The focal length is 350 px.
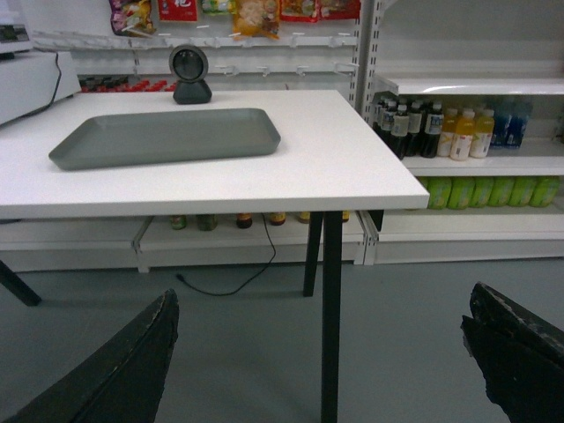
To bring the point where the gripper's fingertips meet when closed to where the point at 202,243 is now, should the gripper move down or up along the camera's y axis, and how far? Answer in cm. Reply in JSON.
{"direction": "down", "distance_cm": 8.0}

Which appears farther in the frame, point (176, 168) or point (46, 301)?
point (46, 301)

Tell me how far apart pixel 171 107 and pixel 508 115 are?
4.471ft

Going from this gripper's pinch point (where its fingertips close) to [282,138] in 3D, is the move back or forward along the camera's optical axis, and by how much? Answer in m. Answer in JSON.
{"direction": "forward", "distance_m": 0.560}

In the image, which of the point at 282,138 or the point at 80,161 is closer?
the point at 80,161

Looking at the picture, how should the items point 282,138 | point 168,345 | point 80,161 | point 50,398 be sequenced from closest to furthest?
point 50,398
point 168,345
point 80,161
point 282,138

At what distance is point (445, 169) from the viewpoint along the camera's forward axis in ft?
4.42

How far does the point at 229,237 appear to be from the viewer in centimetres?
141.1

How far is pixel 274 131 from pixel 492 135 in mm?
1146

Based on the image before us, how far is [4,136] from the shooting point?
0.68 metres

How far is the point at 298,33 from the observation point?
4.596 ft

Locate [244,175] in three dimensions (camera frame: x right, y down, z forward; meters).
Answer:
(-0.065, -0.061, 0.515)

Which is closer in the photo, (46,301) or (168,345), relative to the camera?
(168,345)

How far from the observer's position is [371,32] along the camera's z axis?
1.43 meters

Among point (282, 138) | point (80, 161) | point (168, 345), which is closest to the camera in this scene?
point (168, 345)

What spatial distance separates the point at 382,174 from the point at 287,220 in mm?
1005

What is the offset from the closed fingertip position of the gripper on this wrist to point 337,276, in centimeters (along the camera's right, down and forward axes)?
(9.5, 10.2, 65.1)

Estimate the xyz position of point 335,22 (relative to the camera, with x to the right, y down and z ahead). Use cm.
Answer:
(18.4, -78.0, 139.7)

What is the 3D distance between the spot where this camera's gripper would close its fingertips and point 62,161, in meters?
0.55

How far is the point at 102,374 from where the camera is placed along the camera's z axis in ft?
0.22

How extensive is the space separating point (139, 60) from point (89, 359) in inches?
63.71

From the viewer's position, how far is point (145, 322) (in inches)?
3.26

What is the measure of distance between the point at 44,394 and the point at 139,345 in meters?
0.02

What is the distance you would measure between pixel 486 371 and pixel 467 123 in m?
1.46

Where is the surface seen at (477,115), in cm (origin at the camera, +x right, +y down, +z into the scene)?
(74.6, -40.5, 139.1)

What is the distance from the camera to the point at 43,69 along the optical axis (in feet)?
2.76

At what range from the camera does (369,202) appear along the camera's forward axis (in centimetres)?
46.5
